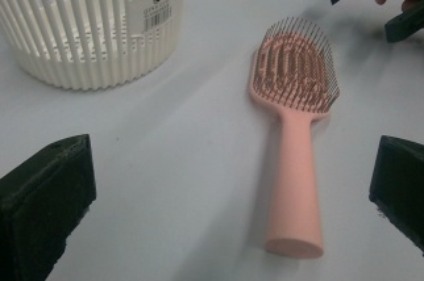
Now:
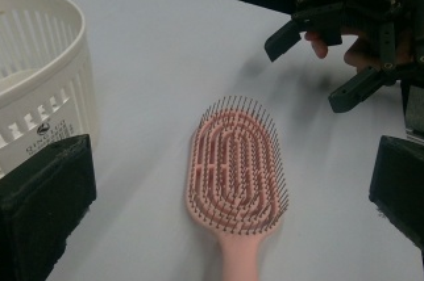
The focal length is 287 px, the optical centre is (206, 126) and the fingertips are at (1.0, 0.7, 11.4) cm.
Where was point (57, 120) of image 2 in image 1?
out of view
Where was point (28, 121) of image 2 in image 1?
out of view
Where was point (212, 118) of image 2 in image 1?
[274, 38]
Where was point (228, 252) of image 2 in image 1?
[286, 119]
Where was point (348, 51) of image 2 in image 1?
[406, 0]
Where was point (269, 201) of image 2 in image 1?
[320, 98]
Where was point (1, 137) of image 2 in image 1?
out of view
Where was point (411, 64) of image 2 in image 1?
out of view
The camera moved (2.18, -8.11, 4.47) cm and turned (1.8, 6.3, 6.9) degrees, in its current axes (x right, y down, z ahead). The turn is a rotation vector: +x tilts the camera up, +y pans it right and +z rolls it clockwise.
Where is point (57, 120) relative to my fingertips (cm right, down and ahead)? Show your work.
In image 1: out of view, so can't triangulate
Estimated depth ≈ 16.3 cm
Right of the camera = (x - centre x) · depth / focal length = (57 - 206) · 16.3 / 287 = -8.5 cm
Down from the camera = (y - centre y) · depth / focal length = (120 - 126) · 16.3 / 287 = -0.3 cm
From the fingertips = (right, down, depth) - fingertips = (-8.5, -0.3, 16.3) - (1.0, 0.7, 11.4) = (-9.5, -1.0, 4.9) cm
Is that point where the fingertips would close? no
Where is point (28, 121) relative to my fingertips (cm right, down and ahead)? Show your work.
In image 1: out of view, so can't triangulate
Estimated depth ≈ 15.1 cm
Right of the camera = (x - centre x) · depth / focal length = (28 - 206) · 15.1 / 287 = -9.4 cm
Down from the camera = (y - centre y) · depth / focal length = (121 - 126) · 15.1 / 287 = -0.3 cm
From the fingertips = (right, down, depth) - fingertips = (-9.4, -0.3, 15.1) - (1.0, 0.7, 11.4) = (-10.4, -1.0, 3.7) cm
Is that point where the fingertips would close? no
